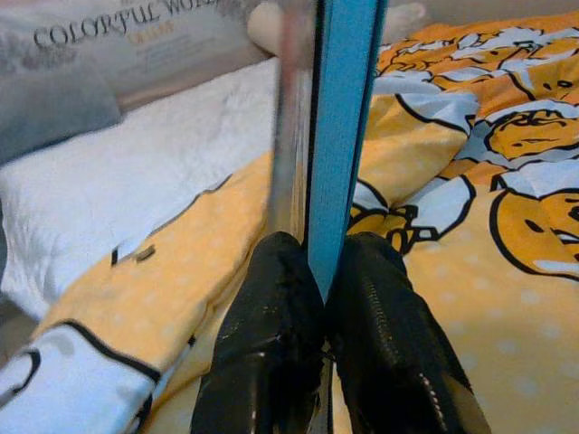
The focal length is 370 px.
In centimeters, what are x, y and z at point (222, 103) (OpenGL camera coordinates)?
(-18.6, 31.4, -102.8)

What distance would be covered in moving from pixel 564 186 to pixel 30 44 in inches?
56.79

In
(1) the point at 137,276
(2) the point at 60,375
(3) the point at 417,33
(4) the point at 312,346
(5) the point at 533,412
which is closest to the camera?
(4) the point at 312,346

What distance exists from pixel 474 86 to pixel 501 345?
463 millimetres

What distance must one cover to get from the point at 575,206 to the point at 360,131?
0.304 metres

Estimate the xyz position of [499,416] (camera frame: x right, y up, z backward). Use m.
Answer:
(0.103, -0.097, -0.179)

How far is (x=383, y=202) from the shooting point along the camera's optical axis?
0.322 meters

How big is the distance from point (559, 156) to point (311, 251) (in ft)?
1.270

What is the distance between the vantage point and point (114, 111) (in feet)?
3.739

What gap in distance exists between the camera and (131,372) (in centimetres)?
21.4

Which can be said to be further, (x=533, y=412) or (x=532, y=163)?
(x=532, y=163)

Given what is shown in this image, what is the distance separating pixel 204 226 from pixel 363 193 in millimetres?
141

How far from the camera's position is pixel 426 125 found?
1.299 ft

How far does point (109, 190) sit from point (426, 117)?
21.93 inches

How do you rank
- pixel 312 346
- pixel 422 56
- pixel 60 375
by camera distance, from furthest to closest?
1. pixel 422 56
2. pixel 60 375
3. pixel 312 346

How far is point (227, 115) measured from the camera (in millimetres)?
909

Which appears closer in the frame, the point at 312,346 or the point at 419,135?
the point at 312,346

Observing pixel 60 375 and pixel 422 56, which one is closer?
pixel 60 375

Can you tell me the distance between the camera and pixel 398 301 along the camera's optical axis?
65 millimetres

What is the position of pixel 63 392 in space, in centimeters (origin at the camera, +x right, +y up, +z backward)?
(-13.1, -10.4, -21.6)

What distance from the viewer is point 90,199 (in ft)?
2.179

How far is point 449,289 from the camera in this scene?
0.251 meters

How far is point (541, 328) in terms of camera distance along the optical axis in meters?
0.210
